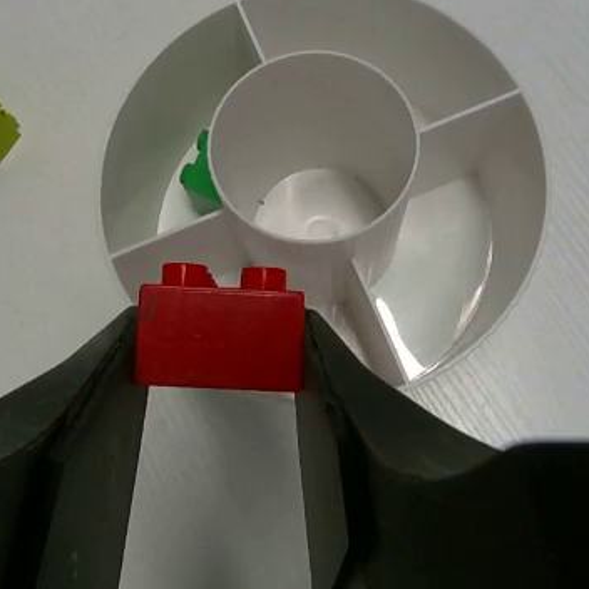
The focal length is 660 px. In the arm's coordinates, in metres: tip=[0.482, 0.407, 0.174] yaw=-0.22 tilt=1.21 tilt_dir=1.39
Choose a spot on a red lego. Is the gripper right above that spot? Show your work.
Red lego: at (211, 337)
Spot straight below the gripper: (223, 323)
Offset right in the image ≈ 0.002 m
Offset up in the image ≈ -0.007 m
Image right, in the arm's axes = (cos(yaw), sin(yaw)) = (cos(-0.22), sin(-0.22)) = (0.976, -0.218)
Image up, in the arm's axes = (-sin(yaw), cos(yaw)) = (0.218, 0.976)
Move = offset right * image right + offset up * image up = 0.002 * (0.976, -0.218) + (-0.007) * (0.218, 0.976) = (0.000, -0.007) m
New position = tip + move = (0.482, 0.407) + (0.000, -0.007) = (0.482, 0.400) m
Length of the move = sqrt(0.000^2 + (-0.007)^2) = 0.007 m
Lined up (within 0.02 m)? 0.007 < 0.02, so yes
